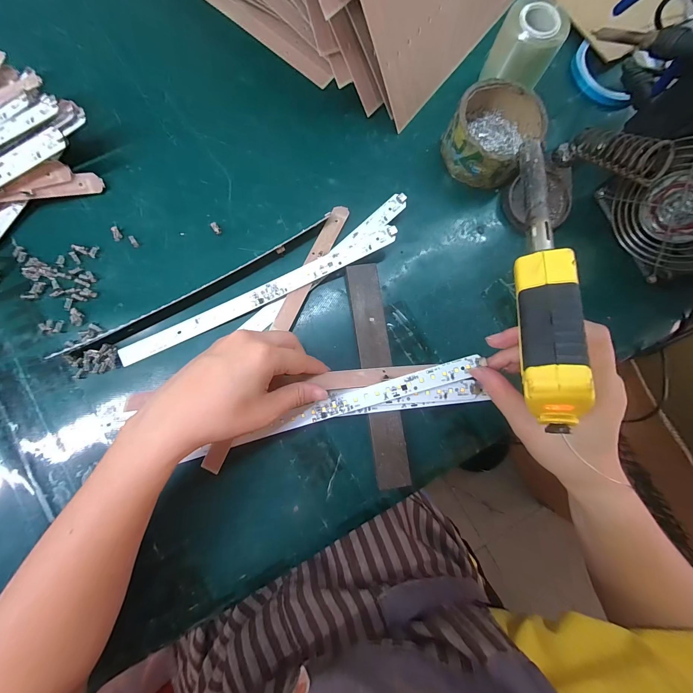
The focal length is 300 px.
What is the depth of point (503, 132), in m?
0.28
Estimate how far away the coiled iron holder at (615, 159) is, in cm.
27.7
